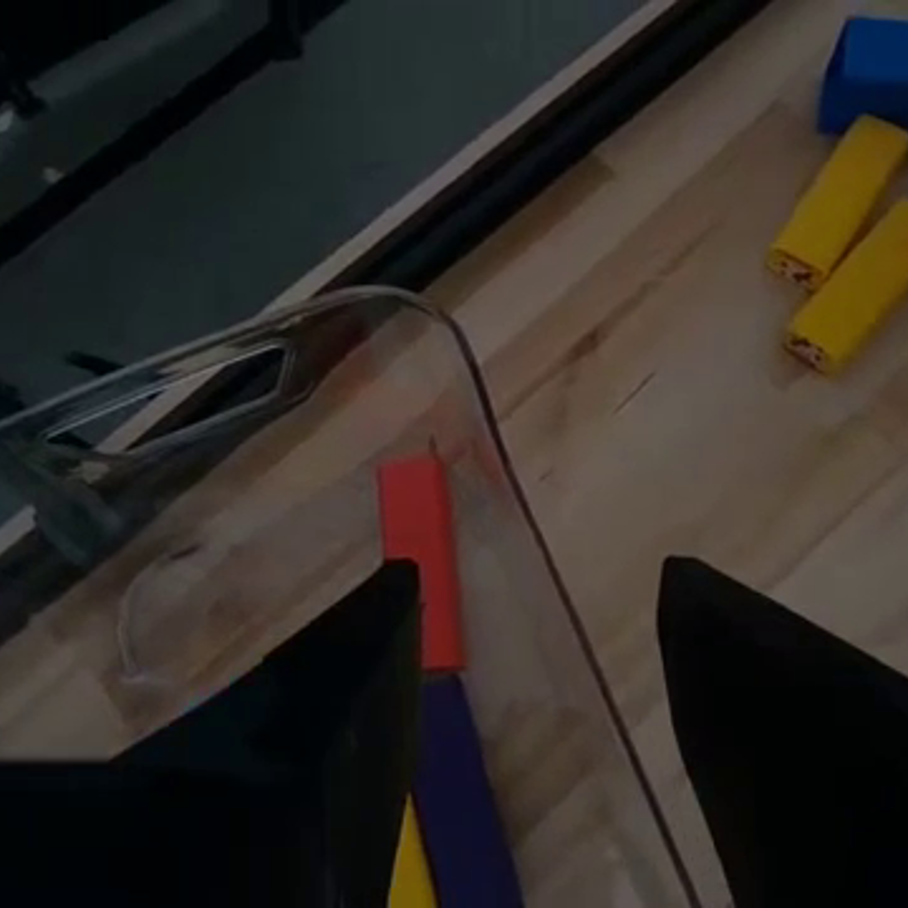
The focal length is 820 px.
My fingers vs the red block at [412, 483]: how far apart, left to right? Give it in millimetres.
Measured left/right from the fingertips, the red block at [412, 483] sits 34 mm left.
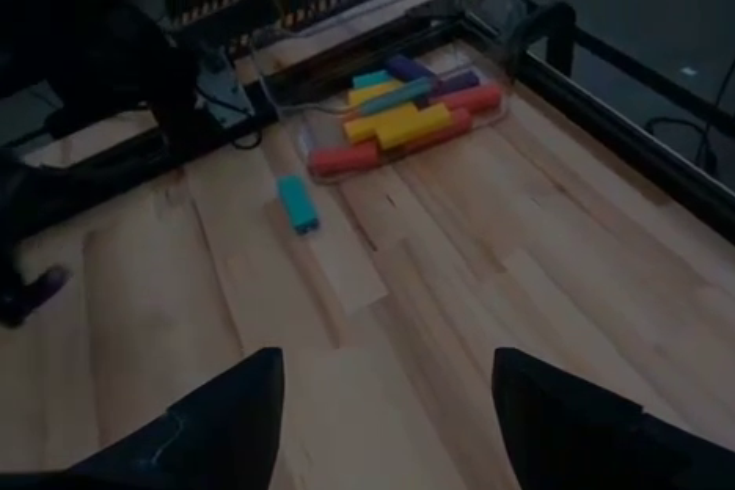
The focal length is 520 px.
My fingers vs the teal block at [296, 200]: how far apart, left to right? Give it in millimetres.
Measured left/right from the fingertips, the teal block at [296, 200] sits 59 mm left.
